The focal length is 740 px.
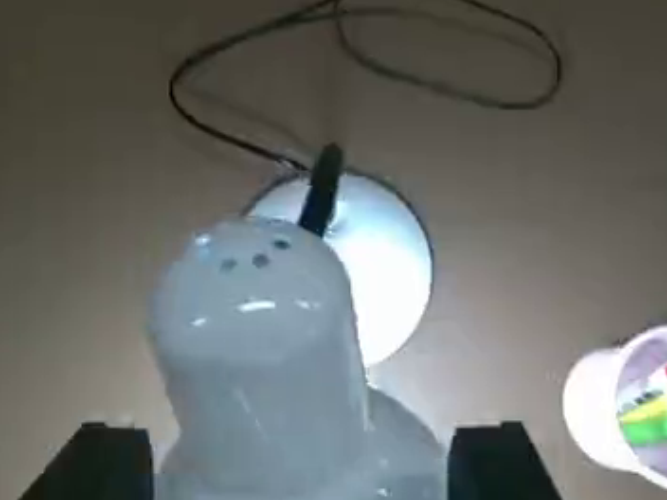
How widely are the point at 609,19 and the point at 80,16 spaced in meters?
0.406

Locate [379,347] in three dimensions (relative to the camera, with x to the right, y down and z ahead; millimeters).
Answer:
(31, 64, 491)

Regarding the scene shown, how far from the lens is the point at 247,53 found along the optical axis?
1.793 feet

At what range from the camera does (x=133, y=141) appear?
1.747ft

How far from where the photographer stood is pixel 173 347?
0.168 meters

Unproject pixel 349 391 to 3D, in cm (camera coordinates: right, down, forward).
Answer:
(0.4, 3.5, 18.5)

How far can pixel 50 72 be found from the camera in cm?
54.4

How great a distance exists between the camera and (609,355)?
447 mm

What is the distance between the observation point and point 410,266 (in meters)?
0.498

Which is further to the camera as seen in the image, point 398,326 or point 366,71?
point 366,71

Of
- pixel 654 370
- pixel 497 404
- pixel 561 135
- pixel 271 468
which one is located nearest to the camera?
pixel 271 468

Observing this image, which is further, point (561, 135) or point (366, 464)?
point (561, 135)

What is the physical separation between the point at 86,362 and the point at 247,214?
0.146 metres

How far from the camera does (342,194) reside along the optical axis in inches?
19.73

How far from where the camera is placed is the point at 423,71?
542mm

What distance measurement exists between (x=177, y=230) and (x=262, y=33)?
164 millimetres

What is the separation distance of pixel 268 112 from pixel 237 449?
0.389 meters

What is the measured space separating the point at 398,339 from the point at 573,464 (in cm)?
14.0

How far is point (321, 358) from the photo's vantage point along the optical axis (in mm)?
172

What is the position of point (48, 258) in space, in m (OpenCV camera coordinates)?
(-0.198, 0.006, 0.515)

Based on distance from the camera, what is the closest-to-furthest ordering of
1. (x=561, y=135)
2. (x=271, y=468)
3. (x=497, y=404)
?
(x=271, y=468) → (x=497, y=404) → (x=561, y=135)

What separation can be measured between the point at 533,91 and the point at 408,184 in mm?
120
